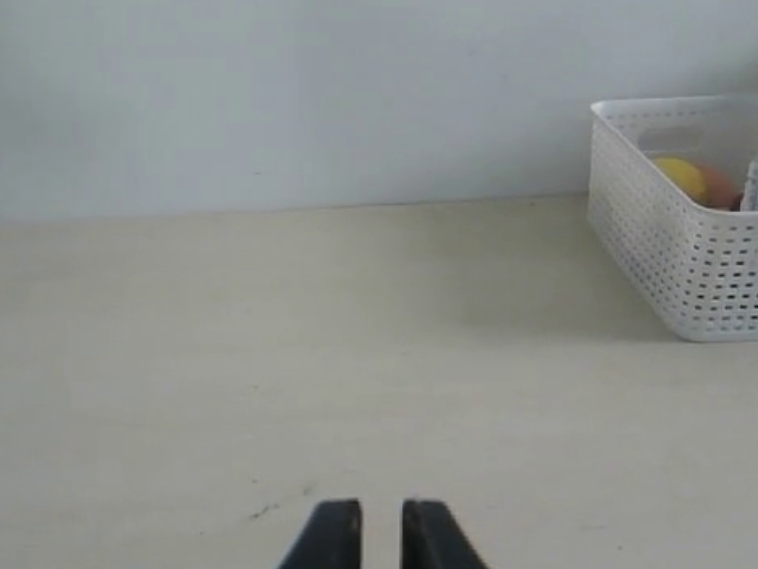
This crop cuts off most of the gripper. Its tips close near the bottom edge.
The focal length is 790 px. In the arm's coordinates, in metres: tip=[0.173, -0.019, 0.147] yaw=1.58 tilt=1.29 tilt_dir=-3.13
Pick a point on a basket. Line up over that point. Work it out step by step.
Basket: at (737, 269)
Where the gripper would land: below the picture
Gap right in the picture: about 0.204 m
Gap up in the picture: about 0.323 m
Picture right, in the arm's axes = (cos(yaw), sin(yaw)) = (cos(1.58), sin(1.58)) = (-0.009, 1.000)
Picture up, in the arm's axes = (-sin(yaw), cos(yaw)) = (-1.000, -0.009)
Move = gap right * picture right + gap up * picture up = 0.204 * (-0.009, 1.000) + 0.323 * (-1.000, -0.009) = (-0.325, 0.201) m
New position = tip + move = (0.173, -0.019) + (-0.325, 0.201) = (-0.152, 0.182) m
Length of the move = sqrt((-0.325)^2 + 0.201^2) = 0.382 m
Lined up before moving (within 0.02 m)? 0.382 >= 0.02, so no
